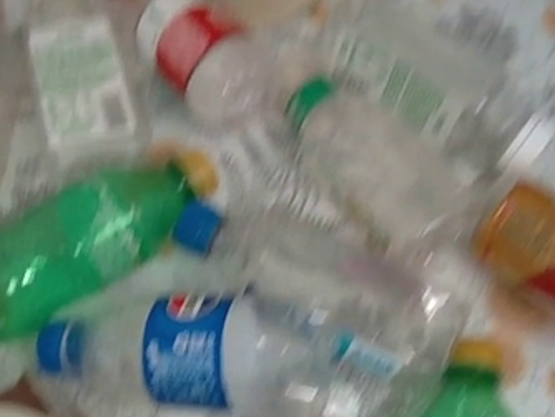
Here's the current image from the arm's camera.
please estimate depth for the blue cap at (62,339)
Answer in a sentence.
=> Relative to the camera, the blue cap at (62,339) sits at a depth of 34.8 cm.
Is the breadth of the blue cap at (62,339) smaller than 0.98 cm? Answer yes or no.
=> no
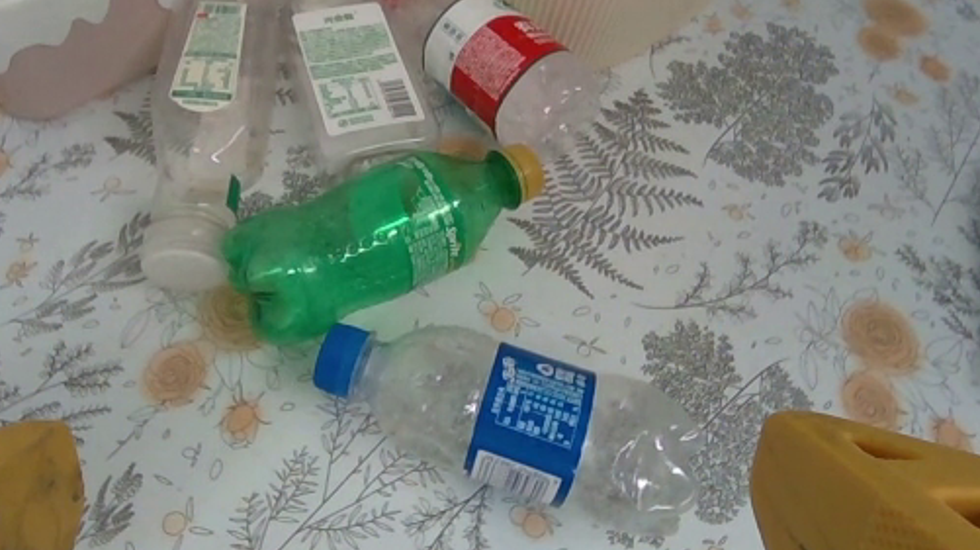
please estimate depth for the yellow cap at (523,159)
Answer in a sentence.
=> Relative to the camera, the yellow cap at (523,159) sits at a depth of 39.0 cm.
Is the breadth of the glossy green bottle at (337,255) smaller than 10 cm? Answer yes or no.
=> yes
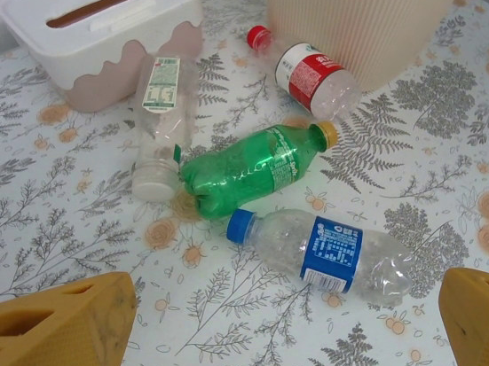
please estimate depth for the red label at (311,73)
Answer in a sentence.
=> Relative to the camera, the red label at (311,73) sits at a depth of 37.9 cm.
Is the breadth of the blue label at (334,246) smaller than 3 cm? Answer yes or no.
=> no
